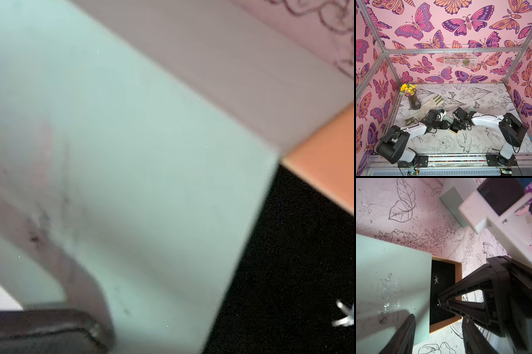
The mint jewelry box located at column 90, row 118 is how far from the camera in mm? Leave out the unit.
84
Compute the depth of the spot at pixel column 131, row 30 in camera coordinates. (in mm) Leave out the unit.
74
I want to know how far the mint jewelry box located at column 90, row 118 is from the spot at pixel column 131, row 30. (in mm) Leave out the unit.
17
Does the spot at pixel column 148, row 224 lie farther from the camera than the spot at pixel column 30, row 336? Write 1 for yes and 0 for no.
0
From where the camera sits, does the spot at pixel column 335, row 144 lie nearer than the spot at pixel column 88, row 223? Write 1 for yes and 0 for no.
1
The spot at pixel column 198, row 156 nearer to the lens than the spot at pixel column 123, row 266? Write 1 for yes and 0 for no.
1
